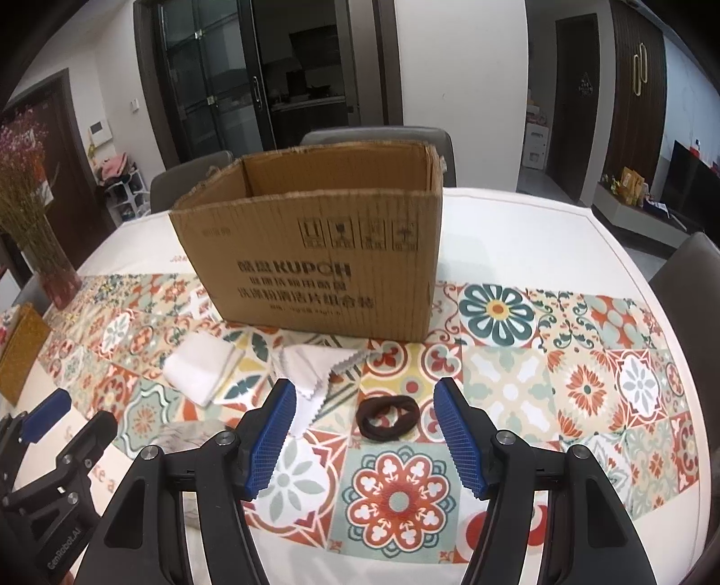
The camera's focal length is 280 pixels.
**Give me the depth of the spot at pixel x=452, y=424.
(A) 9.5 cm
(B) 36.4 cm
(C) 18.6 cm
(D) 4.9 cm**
(A)

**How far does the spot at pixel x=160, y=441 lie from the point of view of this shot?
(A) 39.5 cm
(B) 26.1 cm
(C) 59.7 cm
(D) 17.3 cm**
(D)

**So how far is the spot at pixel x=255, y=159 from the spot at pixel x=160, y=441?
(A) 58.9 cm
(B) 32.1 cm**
(B)

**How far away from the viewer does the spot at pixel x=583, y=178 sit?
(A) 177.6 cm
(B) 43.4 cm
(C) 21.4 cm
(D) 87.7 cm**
(A)

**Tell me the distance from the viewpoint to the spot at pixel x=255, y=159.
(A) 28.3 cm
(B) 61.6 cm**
(A)

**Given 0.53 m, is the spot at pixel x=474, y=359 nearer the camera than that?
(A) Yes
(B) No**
(A)

